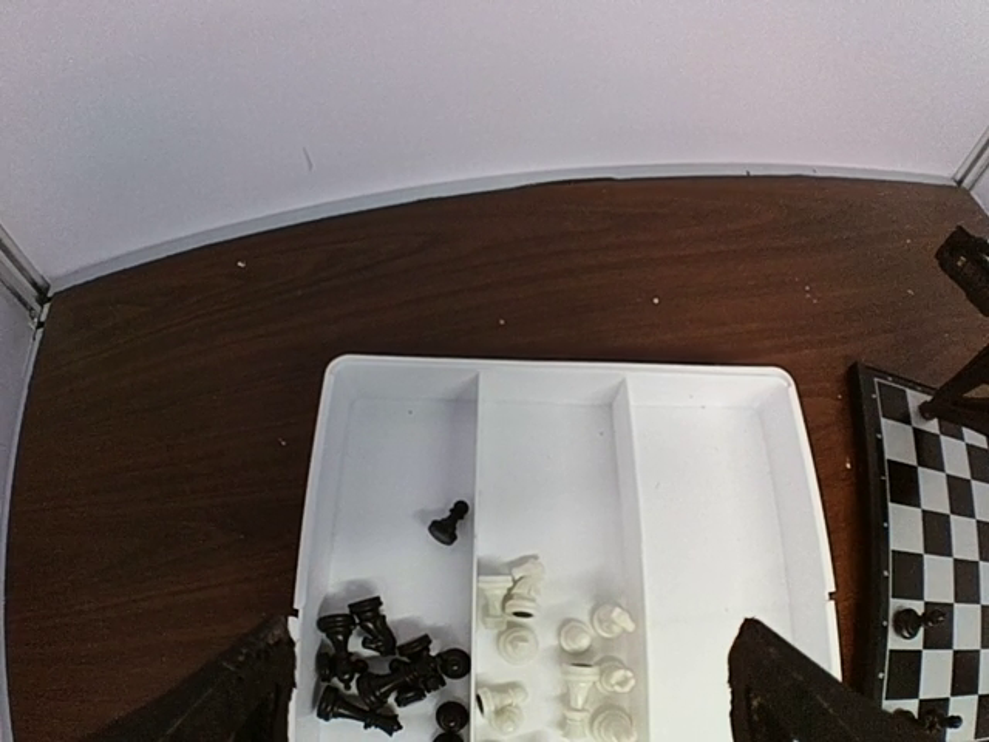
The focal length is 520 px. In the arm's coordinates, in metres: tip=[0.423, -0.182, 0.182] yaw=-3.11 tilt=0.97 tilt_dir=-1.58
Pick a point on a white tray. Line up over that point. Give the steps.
White tray: pixel (657, 486)
Going straight down, the gripper lands at: (494, 664)
Offset right in the picture ≈ 0.091 m
Offset up in the picture ≈ 0.096 m
Picture right, in the arm's axes = (cos(yaw), sin(yaw)) = (cos(-3.11), sin(-3.11)) = (-1.000, -0.032)
Picture up, in the arm's axes = (-sin(yaw), cos(yaw)) = (0.032, -1.000)
Move = offset right · picture right + offset up · picture up = 0.091 · (-1.000, -0.032) + 0.096 · (0.032, -1.000) = (-0.088, -0.099) m
Goal = tip + move = (0.423, -0.182) + (-0.088, -0.099) = (0.335, -0.281) m
Distance to move = √((-0.088)² + (-0.099)²) = 0.132 m
Lined up already (within 0.02 m)? 0.132 ≥ 0.02, so no
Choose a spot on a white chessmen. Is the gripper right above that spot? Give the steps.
White chessmen: pixel (612, 622)
Going straight down, the gripper lands at: (494, 664)
Offset right in the picture ≈ 0.056 m
Offset up in the picture ≈ 0.018 m
Picture right, in the arm's axes = (cos(yaw), sin(yaw)) = (cos(-3.11), sin(-3.11)) = (-1.000, -0.032)
Picture up, in the arm's axes = (-sin(yaw), cos(yaw)) = (0.032, -1.000)
Move = offset right · picture right + offset up · picture up = 0.056 · (-1.000, -0.032) + 0.018 · (0.032, -1.000) = (-0.055, -0.020) m
Goal = tip + move = (0.423, -0.182) + (-0.055, -0.020) = (0.368, -0.202) m
Distance to move = √((-0.055)² + (-0.020)²) = 0.059 m
Lined up (within 0.02 m)? 0.059 ≥ 0.02, so no
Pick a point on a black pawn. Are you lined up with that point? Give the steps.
Black pawn: pixel (444, 526)
Going straight down, the gripper lands at: (494, 664)
Offset right in the picture ≈ -0.027 m
Offset up in the picture ≈ 0.069 m
Picture right, in the arm's axes = (cos(yaw), sin(yaw)) = (cos(-3.11), sin(-3.11)) = (-1.000, -0.032)
Picture up, in the arm's axes = (-sin(yaw), cos(yaw)) = (0.032, -1.000)
Move = offset right · picture right + offset up · picture up = -0.027 · (-1.000, -0.032) + 0.069 · (0.032, -1.000) = (0.029, -0.068) m
Goal = tip + move = (0.423, -0.182) + (0.029, -0.068) = (0.452, -0.250) m
Distance to move = √(0.029² + (-0.068)²) = 0.074 m
Lined up (within 0.02 m)? 0.074 ≥ 0.02, so no
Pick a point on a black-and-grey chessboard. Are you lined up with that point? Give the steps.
Black-and-grey chessboard: pixel (929, 464)
Going straight down, the gripper lands at: (494, 664)
Offset right in the picture ≈ 0.305 m
Offset up in the picture ≈ 0.098 m
Picture right, in the arm's axes = (cos(yaw), sin(yaw)) = (cos(-3.11), sin(-3.11)) = (-1.000, -0.032)
Picture up, in the arm's axes = (-sin(yaw), cos(yaw)) = (0.032, -1.000)
Move = offset right · picture right + offset up · picture up = 0.305 · (-1.000, -0.032) + 0.098 · (0.032, -1.000) = (-0.302, -0.108) m
Goal = tip + move = (0.423, -0.182) + (-0.302, -0.108) = (0.121, -0.290) m
Distance to move = √((-0.302)² + (-0.108)²) = 0.321 m
Lined up (within 0.02 m)? 0.321 ≥ 0.02, so no
